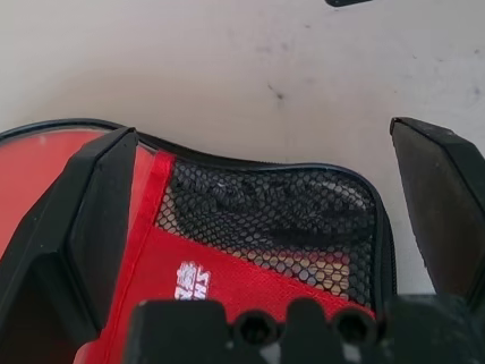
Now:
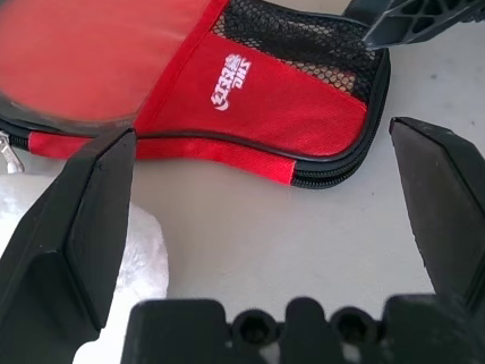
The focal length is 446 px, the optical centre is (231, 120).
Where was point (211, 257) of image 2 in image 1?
out of view
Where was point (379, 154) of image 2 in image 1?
out of view
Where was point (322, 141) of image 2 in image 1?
out of view
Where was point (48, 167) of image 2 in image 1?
out of view
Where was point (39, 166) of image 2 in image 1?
out of view
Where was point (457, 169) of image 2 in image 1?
on the gripper
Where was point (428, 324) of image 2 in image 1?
on the gripper
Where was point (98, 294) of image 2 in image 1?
on the gripper
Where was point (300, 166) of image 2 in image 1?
out of view
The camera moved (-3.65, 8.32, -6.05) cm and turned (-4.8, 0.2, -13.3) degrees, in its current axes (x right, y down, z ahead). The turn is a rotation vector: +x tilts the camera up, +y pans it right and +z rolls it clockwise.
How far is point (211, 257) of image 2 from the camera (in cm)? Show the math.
Same point in image 1: out of view, so can't triangulate
Estimated depth ≈ 21.8 cm
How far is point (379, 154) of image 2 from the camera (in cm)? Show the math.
Same point in image 1: out of view, so can't triangulate
Estimated depth ≈ 25.8 cm
